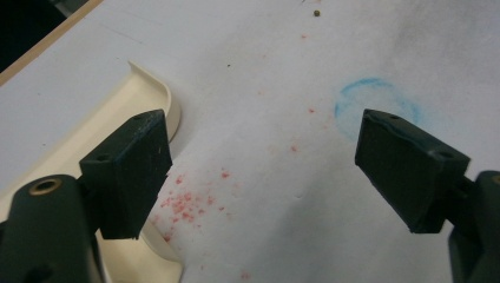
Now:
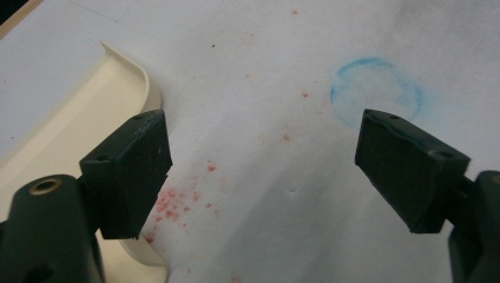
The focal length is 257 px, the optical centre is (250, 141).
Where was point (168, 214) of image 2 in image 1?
[184, 215]
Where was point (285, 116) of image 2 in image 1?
[293, 129]
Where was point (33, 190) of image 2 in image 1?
on the gripper
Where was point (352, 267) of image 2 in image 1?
[352, 266]
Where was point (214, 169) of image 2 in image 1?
[227, 176]
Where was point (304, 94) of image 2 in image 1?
[311, 110]
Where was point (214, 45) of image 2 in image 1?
[229, 65]
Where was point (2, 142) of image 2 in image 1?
[35, 148]
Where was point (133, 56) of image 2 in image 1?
[156, 73]
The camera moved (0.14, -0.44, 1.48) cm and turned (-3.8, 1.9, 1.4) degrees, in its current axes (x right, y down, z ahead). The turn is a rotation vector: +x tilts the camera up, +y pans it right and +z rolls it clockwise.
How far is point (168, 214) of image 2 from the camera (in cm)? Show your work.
Match in image 1: (184, 215)
Lens distortion: small
With the camera's turn undone = (184, 215) rotated by (3.8, -1.9, -1.4) degrees = (178, 199)
Parallax in y = 199 − 214 = -15 px
Pixels from centre = 199 − 141 = 58 px
Depth = (focal length × move down − pixels from centre × move ahead) ÷ parallax = (257 × (-0.44) − 58 × 1.48) ÷ (-15) = (-113.08 − 85.84) ÷ (-15) = -198.92 ÷ (-15) = 13.3 cm
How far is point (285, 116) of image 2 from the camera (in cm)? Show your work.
Match in image 1: (293, 129)
Lens distortion: small
With the camera's turn undone = (293, 129) rotated by (3.8, -1.9, -1.4) degrees = (284, 111)
Parallax in y = 111 − 116 = -5 px, too small to triangulate
Estimated depth ≈ 14.8 cm
